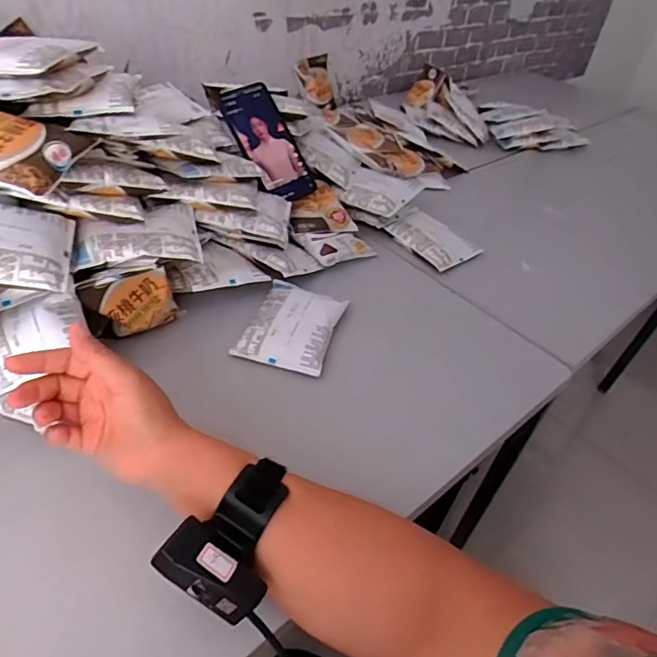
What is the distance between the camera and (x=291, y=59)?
1058 mm

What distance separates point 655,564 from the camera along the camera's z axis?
1.51m

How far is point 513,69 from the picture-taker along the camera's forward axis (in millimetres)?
1651

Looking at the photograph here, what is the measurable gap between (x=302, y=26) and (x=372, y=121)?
24.3 cm

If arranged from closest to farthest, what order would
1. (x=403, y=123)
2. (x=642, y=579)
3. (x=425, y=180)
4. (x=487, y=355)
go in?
(x=487, y=355), (x=425, y=180), (x=403, y=123), (x=642, y=579)

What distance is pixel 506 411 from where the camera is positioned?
0.65 metres

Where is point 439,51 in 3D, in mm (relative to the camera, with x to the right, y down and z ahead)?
(310, -770, 1388)

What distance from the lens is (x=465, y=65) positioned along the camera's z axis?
1.50 metres

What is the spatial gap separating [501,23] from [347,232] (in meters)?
1.20

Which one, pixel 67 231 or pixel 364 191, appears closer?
pixel 67 231

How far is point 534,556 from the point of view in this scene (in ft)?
5.93

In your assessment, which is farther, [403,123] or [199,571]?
[403,123]

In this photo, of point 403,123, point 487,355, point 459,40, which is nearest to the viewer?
point 487,355

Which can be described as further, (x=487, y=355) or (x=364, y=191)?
(x=364, y=191)

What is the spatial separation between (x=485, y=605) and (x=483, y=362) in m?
0.37

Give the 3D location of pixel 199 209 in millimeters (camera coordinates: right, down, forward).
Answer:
(-153, -141, 591)

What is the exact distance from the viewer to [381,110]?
3.466ft

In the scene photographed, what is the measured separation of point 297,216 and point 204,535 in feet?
1.55

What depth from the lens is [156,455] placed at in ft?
1.15

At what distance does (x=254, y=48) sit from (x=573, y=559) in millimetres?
1812

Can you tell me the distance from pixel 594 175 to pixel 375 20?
0.61m

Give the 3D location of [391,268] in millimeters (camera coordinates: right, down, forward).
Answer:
(90, -85, 706)

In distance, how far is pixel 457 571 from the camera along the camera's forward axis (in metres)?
0.33
